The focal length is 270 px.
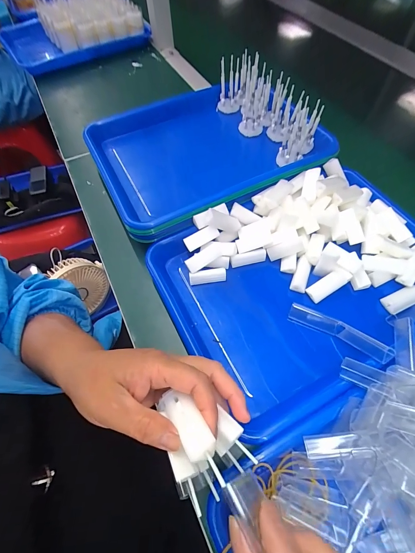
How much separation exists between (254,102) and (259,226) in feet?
0.817

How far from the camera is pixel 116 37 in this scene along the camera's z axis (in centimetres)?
56.0

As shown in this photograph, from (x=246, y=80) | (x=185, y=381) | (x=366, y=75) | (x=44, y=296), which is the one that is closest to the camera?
(x=185, y=381)

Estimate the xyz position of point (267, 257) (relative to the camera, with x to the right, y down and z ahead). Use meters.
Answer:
(0.079, -0.025, 0.349)

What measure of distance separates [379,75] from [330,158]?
114.8 cm

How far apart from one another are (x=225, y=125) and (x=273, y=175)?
0.178 metres

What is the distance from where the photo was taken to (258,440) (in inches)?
9.33

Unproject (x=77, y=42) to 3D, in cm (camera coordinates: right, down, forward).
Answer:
(-28.7, -51.7, 58.9)

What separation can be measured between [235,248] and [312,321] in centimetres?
12.7

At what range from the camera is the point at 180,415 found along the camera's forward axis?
0.630 feet

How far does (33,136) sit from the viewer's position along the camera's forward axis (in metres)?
1.007

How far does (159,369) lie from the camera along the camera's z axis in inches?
7.59

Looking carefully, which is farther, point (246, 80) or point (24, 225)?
point (24, 225)

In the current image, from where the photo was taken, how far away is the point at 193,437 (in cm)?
17.7

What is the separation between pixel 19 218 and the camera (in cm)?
79.4

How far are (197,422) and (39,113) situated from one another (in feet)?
3.751

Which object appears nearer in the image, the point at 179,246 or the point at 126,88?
the point at 179,246

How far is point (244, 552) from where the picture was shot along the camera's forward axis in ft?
0.455

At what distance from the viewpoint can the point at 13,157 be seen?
1307 mm

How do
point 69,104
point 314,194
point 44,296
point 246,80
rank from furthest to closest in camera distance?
point 69,104, point 246,80, point 314,194, point 44,296

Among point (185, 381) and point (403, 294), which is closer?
point (185, 381)

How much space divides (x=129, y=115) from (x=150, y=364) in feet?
1.360

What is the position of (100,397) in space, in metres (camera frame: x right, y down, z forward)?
(-0.076, 0.085, 0.188)
